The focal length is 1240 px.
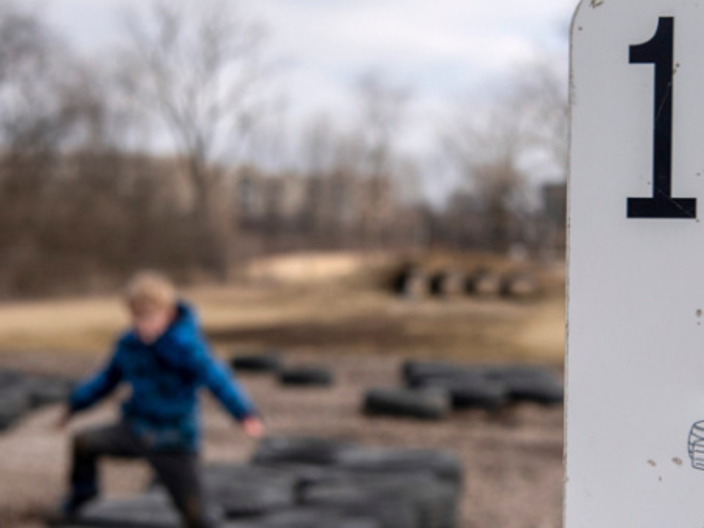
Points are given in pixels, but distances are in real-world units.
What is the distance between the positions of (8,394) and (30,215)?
3032 cm

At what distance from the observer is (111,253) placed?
4630cm

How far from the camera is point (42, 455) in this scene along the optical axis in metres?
11.3

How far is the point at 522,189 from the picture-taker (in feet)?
192

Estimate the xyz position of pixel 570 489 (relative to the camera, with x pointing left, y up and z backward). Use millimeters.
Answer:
(-268, -277, -1491)

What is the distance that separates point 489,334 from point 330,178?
145 feet

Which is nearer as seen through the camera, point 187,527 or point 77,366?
point 187,527

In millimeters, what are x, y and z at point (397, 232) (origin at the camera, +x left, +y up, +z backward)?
(-2510, 1660, -66629)

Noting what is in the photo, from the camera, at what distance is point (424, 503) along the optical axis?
8.74 m

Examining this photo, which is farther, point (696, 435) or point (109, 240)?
point (109, 240)

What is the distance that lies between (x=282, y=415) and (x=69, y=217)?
31366mm

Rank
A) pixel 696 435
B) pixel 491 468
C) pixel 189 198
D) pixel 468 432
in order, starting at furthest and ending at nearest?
pixel 189 198 > pixel 468 432 > pixel 491 468 > pixel 696 435

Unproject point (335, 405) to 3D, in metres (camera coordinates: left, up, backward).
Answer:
(0.20, -1.82, -15.97)

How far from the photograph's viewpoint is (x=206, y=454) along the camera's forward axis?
40.3 ft

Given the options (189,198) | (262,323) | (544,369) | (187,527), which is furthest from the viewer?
(189,198)

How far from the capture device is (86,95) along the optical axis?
49.4 meters

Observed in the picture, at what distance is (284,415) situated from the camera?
15182 millimetres

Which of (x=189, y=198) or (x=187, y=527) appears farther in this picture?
(x=189, y=198)

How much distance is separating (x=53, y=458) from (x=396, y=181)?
2695 inches

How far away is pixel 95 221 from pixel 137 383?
130 feet

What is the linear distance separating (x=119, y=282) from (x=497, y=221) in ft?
72.9

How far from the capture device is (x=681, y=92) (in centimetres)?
152

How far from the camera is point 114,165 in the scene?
1991 inches
